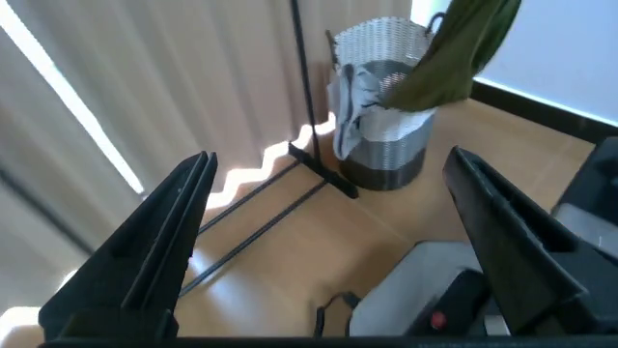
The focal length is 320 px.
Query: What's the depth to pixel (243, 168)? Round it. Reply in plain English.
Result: The z-distance from the camera to pixel (243, 168) is 126 cm.
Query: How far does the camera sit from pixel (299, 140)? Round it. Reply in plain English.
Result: Pixel (299, 140) sits 137 cm from the camera.
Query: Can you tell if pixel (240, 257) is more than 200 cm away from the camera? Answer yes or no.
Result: no
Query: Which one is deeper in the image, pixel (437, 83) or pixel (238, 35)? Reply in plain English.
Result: Of pixel (238, 35) and pixel (437, 83), the one farther from the camera is pixel (238, 35).
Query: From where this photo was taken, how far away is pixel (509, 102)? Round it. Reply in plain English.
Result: The camera depth at pixel (509, 102) is 134 cm.
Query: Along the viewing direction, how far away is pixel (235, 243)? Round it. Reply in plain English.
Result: From the viewpoint of this photo, pixel (235, 243) is 107 cm away.
